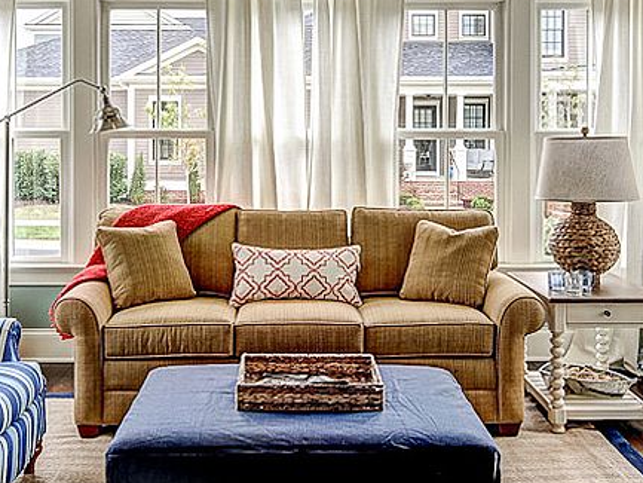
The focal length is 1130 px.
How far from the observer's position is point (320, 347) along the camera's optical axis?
4.62 m

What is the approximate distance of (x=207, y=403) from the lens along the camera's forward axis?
11.1 ft

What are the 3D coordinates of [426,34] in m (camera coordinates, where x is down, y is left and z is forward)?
(-1.08, -0.55, 5.93)

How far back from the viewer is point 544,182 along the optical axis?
491cm

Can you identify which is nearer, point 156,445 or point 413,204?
point 156,445

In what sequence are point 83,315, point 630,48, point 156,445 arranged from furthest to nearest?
point 630,48, point 83,315, point 156,445

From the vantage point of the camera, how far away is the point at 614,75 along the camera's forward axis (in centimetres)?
571

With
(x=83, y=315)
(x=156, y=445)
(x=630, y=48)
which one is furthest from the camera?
(x=630, y=48)

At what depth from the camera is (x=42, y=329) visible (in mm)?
6014

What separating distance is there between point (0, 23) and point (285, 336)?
92.2 inches

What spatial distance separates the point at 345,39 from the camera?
223 inches

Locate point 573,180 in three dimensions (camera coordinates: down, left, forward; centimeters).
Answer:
(-26, -107, 481)

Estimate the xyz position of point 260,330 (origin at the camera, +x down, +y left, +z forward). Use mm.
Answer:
(365, 249, 4611)

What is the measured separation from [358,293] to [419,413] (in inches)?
76.0

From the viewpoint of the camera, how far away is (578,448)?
446 centimetres

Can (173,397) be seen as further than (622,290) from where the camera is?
No

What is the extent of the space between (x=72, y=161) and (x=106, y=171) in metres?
0.19

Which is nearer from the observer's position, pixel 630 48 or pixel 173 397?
pixel 173 397

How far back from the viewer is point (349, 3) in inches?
223

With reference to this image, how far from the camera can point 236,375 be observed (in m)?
3.76

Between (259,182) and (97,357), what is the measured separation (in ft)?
5.05

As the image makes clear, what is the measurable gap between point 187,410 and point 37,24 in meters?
3.29

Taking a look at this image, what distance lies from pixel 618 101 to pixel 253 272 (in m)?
2.10
